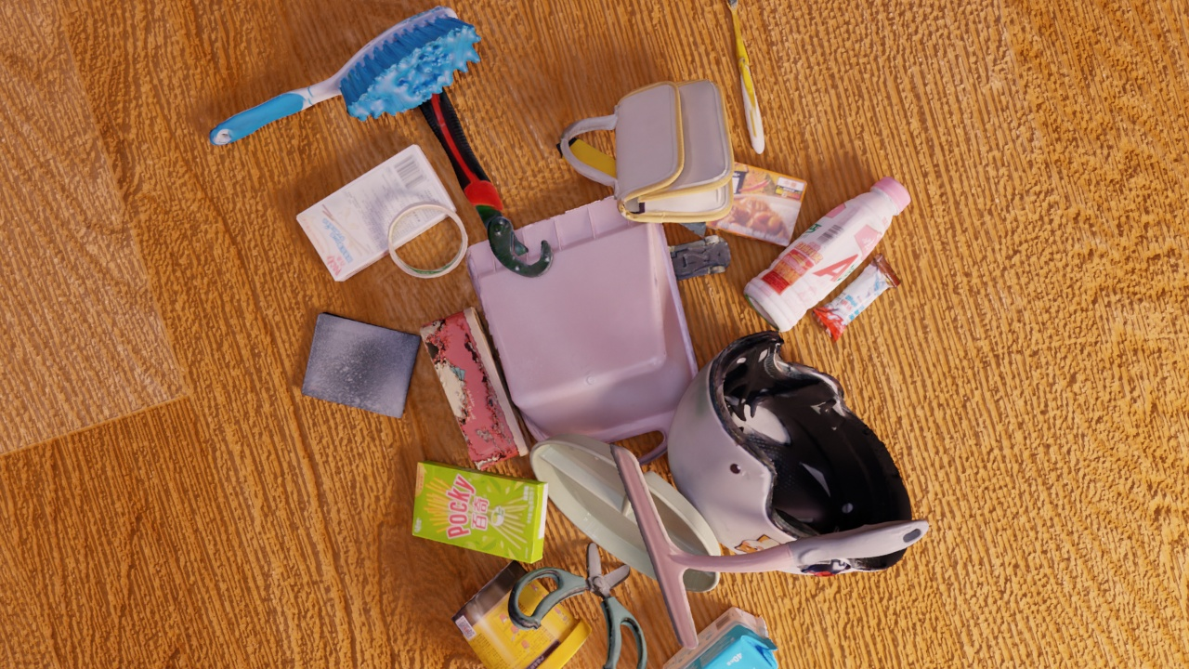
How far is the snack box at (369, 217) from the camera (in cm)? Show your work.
Edges: (316, 251), (438, 177)
Physical size ≈ 16.0 cm
Size in pixels = sqrt((438 - 316)^2 + (251 - 177)^2) = 143 px
Focal length ≈ 850 px
Distance from the camera = focal length * physical size / size in pixels = 850 * 16.0 / 143 = 95.1 cm
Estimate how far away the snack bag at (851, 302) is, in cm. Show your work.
Edges: (822, 326), (891, 267)
Physical size ≈ 9.9 cm
Size in pixels = sqrt((891 - 822)^2 + (326 - 267)^2) = 91 px
Distance from the camera = focal length * physical size / size in pixels = 850 * 9.9 / 91 = 92.5 cm
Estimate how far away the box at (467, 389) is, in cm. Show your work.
Edges: (445, 317), (503, 460)
Physical size ≈ 16.7 cm
Size in pixels = sqrt((503 - 445)^2 + (460 - 317)^2) = 154 px
Distance from the camera = focal length * physical size / size in pixels = 850 * 16.7 / 154 = 92.2 cm
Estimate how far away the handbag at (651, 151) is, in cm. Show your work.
Edges: (560, 150), (732, 150)
Physical size ≈ 17.8 cm
Size in pixels = 732 - 560 = 172 px
Distance from the camera = focal length * physical size / size in pixels = 850 * 17.8 / 172 = 88.0 cm
